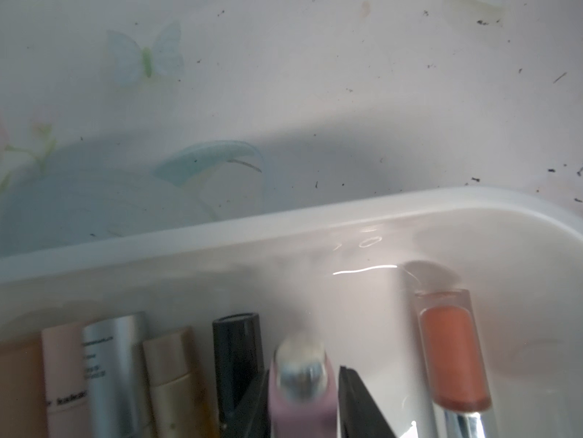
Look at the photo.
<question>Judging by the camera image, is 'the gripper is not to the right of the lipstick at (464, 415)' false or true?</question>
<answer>True.</answer>
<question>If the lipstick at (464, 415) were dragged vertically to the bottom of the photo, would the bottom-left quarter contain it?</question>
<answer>No.</answer>
